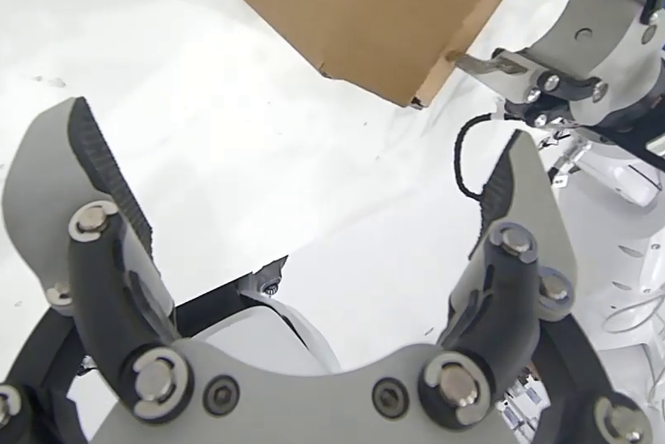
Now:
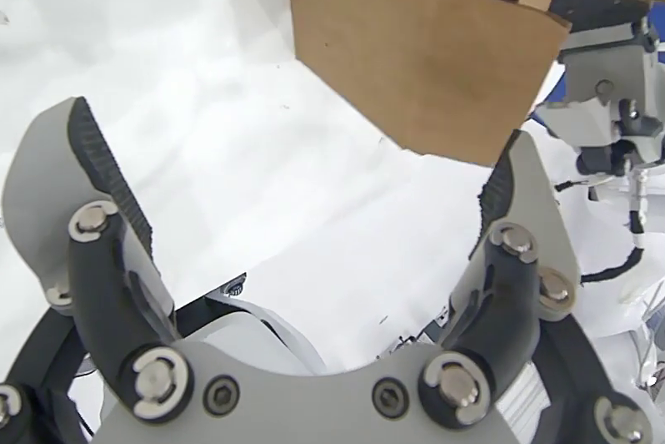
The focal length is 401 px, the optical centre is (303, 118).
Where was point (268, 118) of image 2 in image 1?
[278, 130]
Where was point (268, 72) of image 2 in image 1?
[275, 94]
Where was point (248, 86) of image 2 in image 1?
[259, 106]
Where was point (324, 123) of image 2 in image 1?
[330, 134]
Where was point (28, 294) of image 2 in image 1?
hidden
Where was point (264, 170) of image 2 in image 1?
[278, 173]
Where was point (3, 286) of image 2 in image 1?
hidden
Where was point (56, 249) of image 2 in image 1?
on the gripper
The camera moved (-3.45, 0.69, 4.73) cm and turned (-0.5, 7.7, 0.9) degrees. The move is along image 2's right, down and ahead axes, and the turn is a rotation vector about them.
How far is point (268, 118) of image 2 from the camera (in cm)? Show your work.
Match in image 1: (278, 130)
Lens distortion: small
Corrected for the turn = (278, 130) rotated by (0.5, -7.7, -0.9) degrees = (223, 128)
Shift in x = 223 - 268 = -45 px
Pixels from centre = 223 - 303 = -80 px
Depth = (focal length * move right - pixels from centre * move ahead) / shift = (401 * (-3.45) - (-80) * 4.73) / (-45) = (-1383.45 - (-378.4)) / (-45) = -1005.05 / (-45) = 22.3 cm
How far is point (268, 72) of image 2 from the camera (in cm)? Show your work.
Match in image 1: (275, 94)
Lens distortion: small
Corrected for the turn = (275, 94) rotated by (0.5, -7.7, -0.9) degrees = (220, 91)
Shift in x = 220 - 268 = -48 px
Pixels from centre = 220 - 303 = -83 px
Depth = (focal length * move right - pixels from centre * move ahead) / shift = (401 * (-3.45) - (-83) * 4.73) / (-48) = (-1383.45 - (-392.59)) / (-48) = -990.86 / (-48) = 20.6 cm
